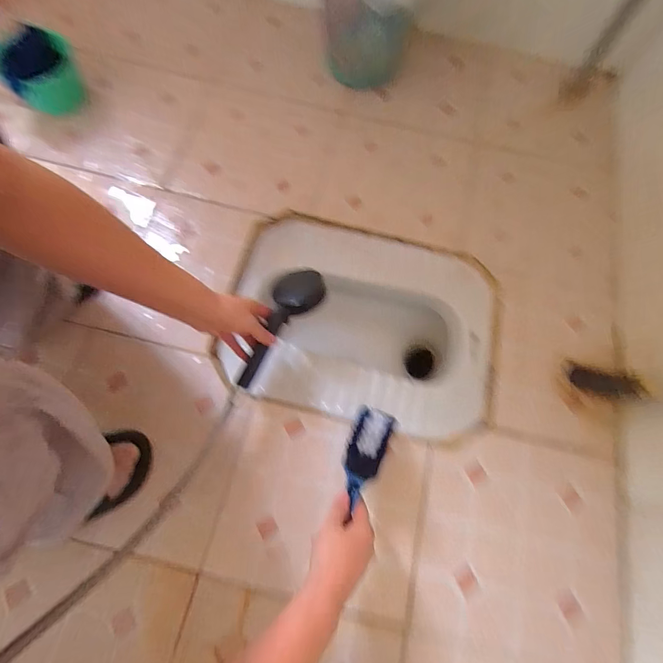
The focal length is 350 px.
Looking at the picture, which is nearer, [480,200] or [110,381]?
[110,381]

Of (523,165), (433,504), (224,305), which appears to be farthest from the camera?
(523,165)

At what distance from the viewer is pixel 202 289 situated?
1.443 feet

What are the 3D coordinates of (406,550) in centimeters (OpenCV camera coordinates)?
(10.9, 31.7, 51.2)

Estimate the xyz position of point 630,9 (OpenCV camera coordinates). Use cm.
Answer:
(59.1, -63.7, 70.1)

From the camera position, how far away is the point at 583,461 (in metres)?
0.572

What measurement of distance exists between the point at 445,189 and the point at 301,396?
51.7cm

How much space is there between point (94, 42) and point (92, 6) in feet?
0.221

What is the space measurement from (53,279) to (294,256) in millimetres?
401

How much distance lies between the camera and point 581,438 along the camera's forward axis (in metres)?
0.590

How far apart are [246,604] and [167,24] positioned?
116.8cm

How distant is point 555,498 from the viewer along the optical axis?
0.545 metres

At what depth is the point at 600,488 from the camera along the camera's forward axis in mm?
555

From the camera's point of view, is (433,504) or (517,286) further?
(517,286)

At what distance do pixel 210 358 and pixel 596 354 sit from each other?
672 millimetres

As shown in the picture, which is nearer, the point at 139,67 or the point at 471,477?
the point at 471,477

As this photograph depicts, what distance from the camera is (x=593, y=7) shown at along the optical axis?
0.838 m

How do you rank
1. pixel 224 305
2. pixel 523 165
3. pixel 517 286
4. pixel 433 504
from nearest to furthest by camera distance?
pixel 224 305 < pixel 433 504 < pixel 517 286 < pixel 523 165

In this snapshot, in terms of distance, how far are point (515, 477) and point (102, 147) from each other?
0.976 metres

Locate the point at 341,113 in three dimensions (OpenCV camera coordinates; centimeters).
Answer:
(2.3, -48.7, 79.2)

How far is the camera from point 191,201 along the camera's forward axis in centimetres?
70.3

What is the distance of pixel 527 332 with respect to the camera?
0.655m

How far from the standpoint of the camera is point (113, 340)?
602mm
